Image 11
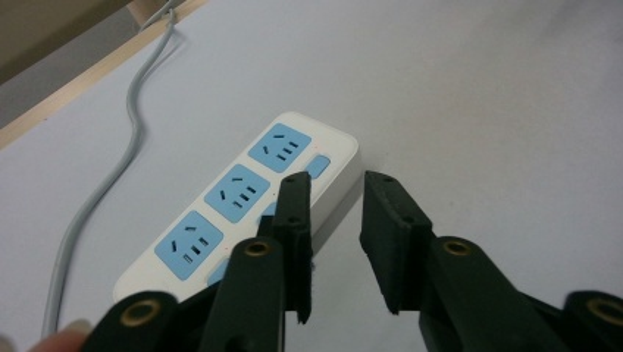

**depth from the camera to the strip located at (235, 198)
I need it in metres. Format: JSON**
{"result_m": 0.202}

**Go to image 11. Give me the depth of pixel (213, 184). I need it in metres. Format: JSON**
{"result_m": 0.215}

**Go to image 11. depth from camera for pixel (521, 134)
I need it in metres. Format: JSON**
{"result_m": 0.220}

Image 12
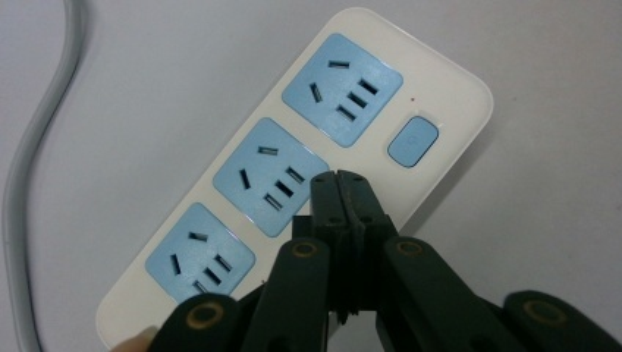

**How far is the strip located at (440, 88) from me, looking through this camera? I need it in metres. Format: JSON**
{"result_m": 0.114}

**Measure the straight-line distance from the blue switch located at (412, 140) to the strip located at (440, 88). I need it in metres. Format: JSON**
{"result_m": 0.021}

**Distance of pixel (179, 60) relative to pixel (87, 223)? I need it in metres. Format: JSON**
{"result_m": 0.099}

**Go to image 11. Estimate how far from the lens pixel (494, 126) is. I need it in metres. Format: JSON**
{"result_m": 0.227}

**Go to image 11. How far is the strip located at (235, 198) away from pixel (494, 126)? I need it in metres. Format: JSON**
{"result_m": 0.187}

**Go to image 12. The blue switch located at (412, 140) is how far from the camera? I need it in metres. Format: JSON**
{"result_m": 0.113}

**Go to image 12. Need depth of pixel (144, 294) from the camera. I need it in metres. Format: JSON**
{"result_m": 0.122}

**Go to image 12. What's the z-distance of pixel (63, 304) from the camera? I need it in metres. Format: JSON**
{"result_m": 0.161}

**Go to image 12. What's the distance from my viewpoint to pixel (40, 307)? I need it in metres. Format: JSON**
{"result_m": 0.164}

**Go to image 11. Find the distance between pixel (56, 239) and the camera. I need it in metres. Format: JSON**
{"result_m": 0.256}

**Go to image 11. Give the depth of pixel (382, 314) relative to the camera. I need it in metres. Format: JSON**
{"result_m": 0.176}

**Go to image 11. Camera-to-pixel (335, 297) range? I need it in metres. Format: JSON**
{"result_m": 0.186}

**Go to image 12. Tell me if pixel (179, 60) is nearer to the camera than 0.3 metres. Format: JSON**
{"result": true}

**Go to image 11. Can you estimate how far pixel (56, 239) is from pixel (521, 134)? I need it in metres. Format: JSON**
{"result_m": 0.363}

